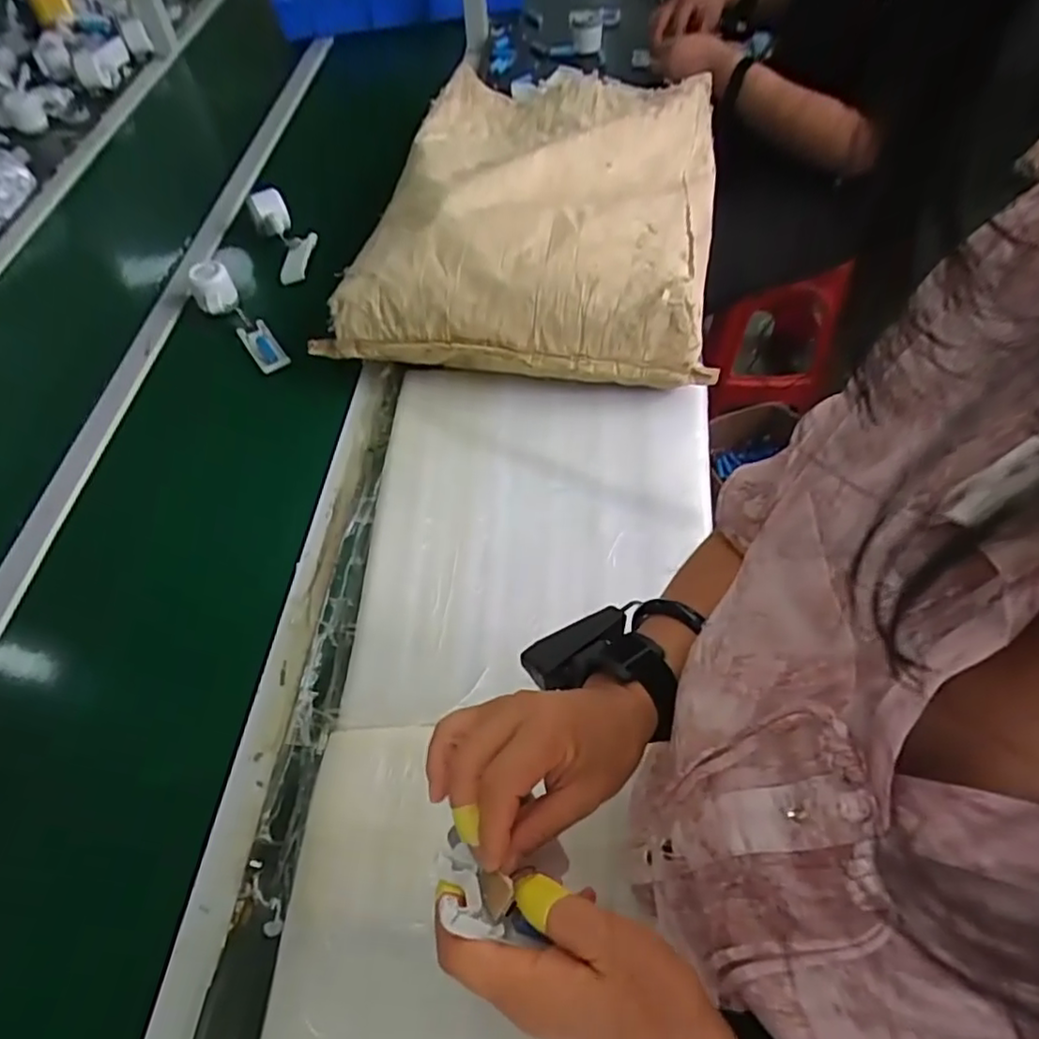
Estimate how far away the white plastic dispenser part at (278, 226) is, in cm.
96.4
